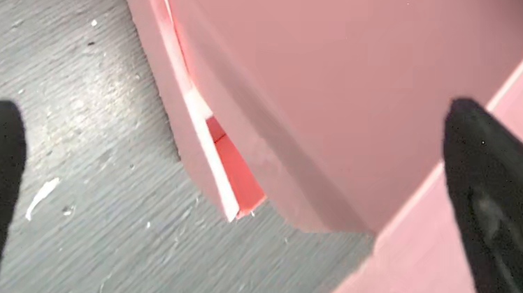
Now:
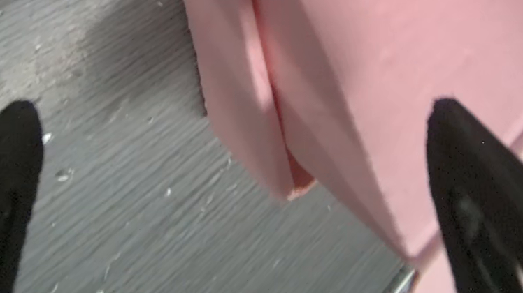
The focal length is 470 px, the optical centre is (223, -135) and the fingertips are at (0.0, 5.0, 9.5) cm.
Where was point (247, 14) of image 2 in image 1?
[190, 86]
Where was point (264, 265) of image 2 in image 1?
[231, 288]
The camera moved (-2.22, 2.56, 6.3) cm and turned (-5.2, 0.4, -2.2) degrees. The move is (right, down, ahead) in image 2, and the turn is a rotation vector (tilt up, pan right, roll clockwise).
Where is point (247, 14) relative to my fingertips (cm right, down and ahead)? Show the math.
Same point in image 1: (190, 86)
Lens distortion: small
Without the rotation = (190, 86) rotated by (5.2, -0.4, 2.2) degrees = (181, 35)
Disparity in x = 181 − 247 = -66 px
Pixels from centre = 181 − 223 = -42 px
Depth = (focal length × move right − pixels from centre × move ahead) / disparity = (470 × (-2.22) − (-42) × 6.3) / (-66) = (-1043.4 − (-264.6)) / (-66) = -778.8 / (-66) = 11.8 cm
Right of the camera ≈ 0.6 cm
Down from the camera ≈ 3.5 cm
From the fingertips = (right, down, depth) − fingertips = (0.6, 3.5, 11.8) − (0.0, 5.0, 9.5) = (0.6, -1.5, 2.3) cm
Between the fingers? no
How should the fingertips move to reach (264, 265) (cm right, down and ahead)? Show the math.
Same point in image 1: (231, 288)
Lens distortion: small
Without the rotation = (231, 288) rotated by (5.2, -0.4, 2.2) degrees = (213, 216)
Disparity in x = 213 − 264 = -51 px
Pixels from centre = 213 − 223 = -10 px
Depth = (focal length × move right − pixels from centre × move ahead) / disparity = (470 × (-2.22) − (-10) × 6.3) / (-51) = (-1043.4 − (-63)) / (-51) = -980.4 / (-51) = 19.2 cm
Right of the camera ≈ 1.7 cm
Down from the camera ≈ 15.4 cm
From the fingertips = (right, down, depth) − fingertips = (1.7, 15.4, 19.2) − (0.0, 5.0, 9.5) = (1.7, 10.4, 9.7) cm
Between the fingers? no
